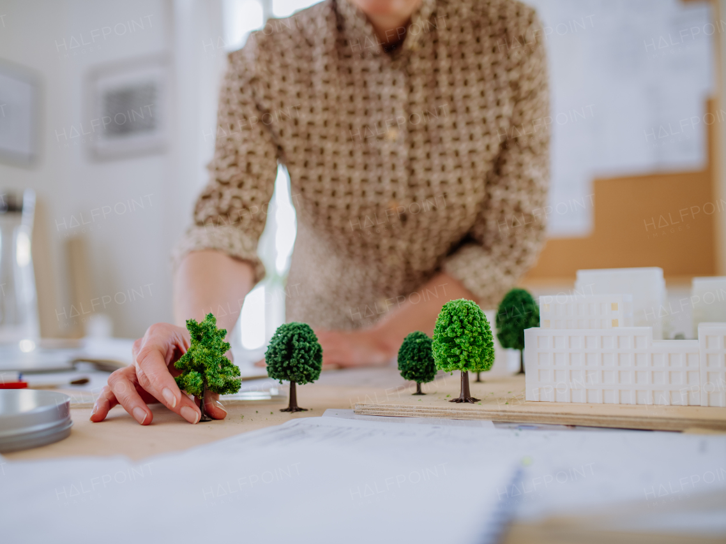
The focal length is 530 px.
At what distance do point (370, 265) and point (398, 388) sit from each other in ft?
2.32

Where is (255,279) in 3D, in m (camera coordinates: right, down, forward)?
(-0.22, 0.01, 1.08)

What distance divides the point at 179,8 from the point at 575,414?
3.32 m

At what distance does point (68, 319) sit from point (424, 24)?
277 cm

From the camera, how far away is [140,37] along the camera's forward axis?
3246 mm

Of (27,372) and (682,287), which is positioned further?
(682,287)

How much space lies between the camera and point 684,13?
2379 mm

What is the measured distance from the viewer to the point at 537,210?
49.0 inches

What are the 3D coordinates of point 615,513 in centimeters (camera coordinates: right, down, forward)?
(15, 14, 32)

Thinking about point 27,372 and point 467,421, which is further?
point 27,372

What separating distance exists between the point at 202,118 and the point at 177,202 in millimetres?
523

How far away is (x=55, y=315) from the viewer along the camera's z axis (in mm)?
2730

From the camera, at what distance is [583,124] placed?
2536 millimetres

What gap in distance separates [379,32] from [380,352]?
75cm

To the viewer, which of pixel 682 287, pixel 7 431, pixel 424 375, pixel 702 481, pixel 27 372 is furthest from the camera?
pixel 682 287

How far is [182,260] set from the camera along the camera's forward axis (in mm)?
970

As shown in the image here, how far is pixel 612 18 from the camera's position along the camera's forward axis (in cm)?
247

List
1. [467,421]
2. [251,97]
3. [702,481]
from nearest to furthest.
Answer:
[702,481], [467,421], [251,97]

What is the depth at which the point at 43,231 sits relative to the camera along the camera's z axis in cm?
276

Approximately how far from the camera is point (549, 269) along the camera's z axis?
2604 mm

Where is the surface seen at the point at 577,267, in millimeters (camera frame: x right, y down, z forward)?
(1031, -21, 2579)

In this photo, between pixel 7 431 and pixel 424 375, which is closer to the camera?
pixel 7 431

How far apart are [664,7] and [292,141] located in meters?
2.10
